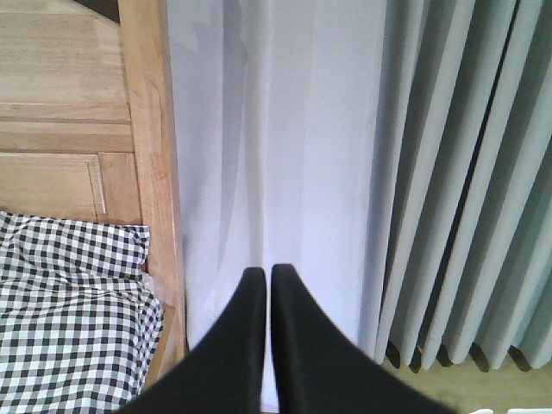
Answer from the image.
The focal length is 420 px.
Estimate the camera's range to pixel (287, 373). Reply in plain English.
The photo places pixel (287, 373) at a depth of 77 millimeters.
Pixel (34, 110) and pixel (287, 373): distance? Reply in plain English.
A straight line from pixel (34, 110) to pixel (287, 373) would be 779 millimeters long.
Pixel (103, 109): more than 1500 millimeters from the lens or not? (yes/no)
no
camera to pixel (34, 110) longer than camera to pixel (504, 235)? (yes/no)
no
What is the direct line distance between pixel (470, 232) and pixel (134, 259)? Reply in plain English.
Taking depth into account, pixel (470, 232) and pixel (134, 259) are 780 millimeters apart.
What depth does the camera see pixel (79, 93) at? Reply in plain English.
Pixel (79, 93) sits 716 millimeters from the camera.
